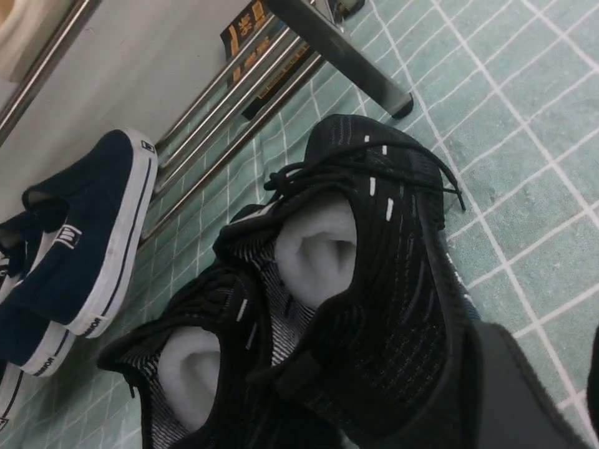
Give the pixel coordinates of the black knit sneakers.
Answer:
[347,280]

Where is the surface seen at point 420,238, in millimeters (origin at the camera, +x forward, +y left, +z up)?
(289, -62, -7)

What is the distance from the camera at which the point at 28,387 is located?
1.977 ft

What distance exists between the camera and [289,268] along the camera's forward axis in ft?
1.05

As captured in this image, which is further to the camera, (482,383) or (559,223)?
(559,223)

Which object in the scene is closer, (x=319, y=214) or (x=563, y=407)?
(x=563, y=407)

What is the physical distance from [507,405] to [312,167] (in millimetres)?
232

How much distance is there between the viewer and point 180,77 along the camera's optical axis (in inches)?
33.17

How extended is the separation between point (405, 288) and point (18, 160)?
0.78m

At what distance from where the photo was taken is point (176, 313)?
0.34 meters

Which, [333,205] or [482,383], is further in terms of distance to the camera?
[333,205]

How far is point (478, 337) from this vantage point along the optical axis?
0.331 ft

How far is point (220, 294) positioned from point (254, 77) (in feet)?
1.25

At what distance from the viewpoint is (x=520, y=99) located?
13.67 inches

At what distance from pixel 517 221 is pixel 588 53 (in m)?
0.11

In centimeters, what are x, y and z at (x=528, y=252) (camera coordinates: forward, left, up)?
(28.7, -11.8, -1.5)

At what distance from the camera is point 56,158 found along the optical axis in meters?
0.87

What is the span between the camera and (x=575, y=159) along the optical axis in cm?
29.4
